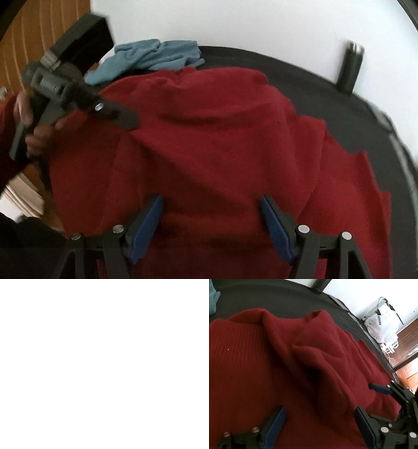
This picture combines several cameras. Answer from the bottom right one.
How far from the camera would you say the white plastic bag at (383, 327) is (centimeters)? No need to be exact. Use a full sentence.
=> The white plastic bag at (383, 327) is at a depth of 85 centimeters.
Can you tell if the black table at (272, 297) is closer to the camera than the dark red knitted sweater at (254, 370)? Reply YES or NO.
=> NO
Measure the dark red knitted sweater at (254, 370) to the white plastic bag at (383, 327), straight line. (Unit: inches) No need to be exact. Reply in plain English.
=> Straight-line distance, the dark red knitted sweater at (254, 370) to the white plastic bag at (383, 327): 43 inches.
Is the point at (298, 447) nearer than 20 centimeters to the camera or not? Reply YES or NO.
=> YES
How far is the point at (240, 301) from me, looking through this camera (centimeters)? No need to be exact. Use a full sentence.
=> The point at (240, 301) lies at roughly 18 centimeters from the camera.
